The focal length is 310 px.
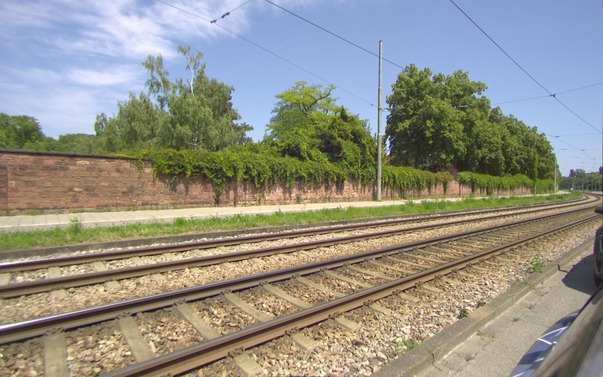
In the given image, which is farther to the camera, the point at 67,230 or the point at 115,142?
the point at 115,142

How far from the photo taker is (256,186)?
16196mm

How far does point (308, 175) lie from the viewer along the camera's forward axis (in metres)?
18.6

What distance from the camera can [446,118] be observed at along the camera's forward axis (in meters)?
34.1

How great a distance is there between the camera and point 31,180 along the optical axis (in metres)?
10.6

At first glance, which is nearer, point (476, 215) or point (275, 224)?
point (275, 224)

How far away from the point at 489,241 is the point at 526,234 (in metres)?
2.36

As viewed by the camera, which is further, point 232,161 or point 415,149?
point 415,149

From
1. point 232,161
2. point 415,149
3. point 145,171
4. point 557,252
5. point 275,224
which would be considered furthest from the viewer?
point 415,149

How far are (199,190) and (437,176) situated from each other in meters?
24.8

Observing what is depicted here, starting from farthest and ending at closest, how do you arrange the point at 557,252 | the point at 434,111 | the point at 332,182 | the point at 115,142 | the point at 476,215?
1. the point at 115,142
2. the point at 434,111
3. the point at 332,182
4. the point at 476,215
5. the point at 557,252

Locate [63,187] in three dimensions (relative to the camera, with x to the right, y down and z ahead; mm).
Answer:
(-8336, 86, 11120)

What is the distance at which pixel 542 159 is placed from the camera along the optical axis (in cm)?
6687

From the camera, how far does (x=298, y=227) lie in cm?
1032

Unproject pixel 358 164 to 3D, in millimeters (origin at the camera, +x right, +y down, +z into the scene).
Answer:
(4271, -1358, 21874)

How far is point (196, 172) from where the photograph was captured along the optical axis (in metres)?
14.1

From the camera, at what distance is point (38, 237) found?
6.49 m

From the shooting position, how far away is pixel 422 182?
2841 centimetres

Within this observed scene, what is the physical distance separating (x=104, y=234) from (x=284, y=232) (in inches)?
191

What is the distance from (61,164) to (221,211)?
5.88 m

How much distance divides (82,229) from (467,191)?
38675 mm

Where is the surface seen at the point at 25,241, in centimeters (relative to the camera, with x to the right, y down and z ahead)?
(-551, 110, 631)

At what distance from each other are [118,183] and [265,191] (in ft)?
22.8
